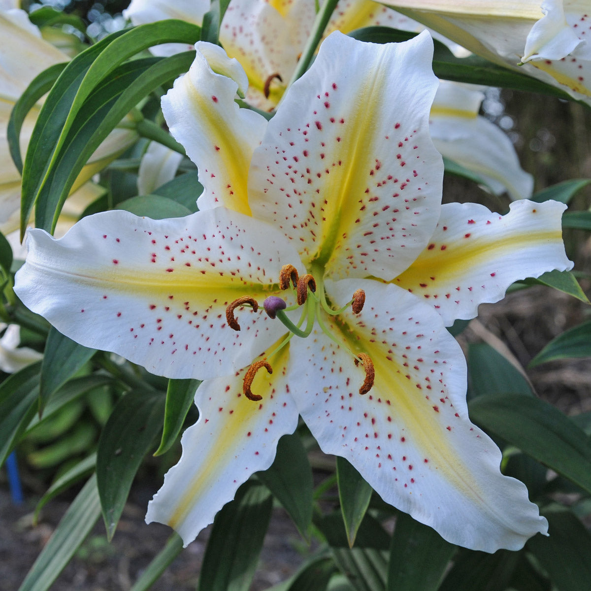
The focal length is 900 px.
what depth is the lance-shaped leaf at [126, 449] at 17.3 inches.
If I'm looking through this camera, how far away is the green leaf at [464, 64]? 15.6 inches.
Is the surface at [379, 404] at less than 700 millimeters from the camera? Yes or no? Yes.
